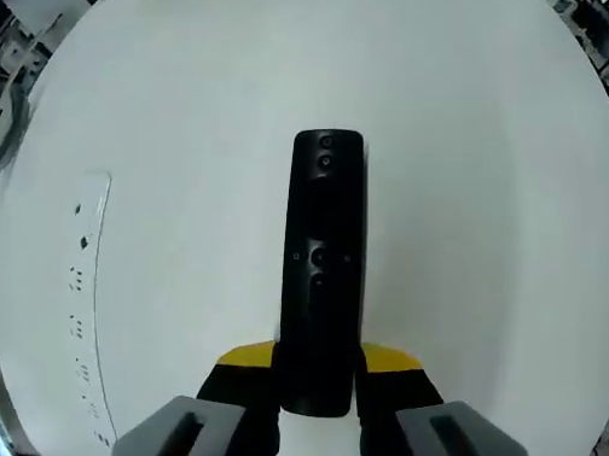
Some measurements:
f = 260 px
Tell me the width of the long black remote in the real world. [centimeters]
Somewhere near 3.6cm.
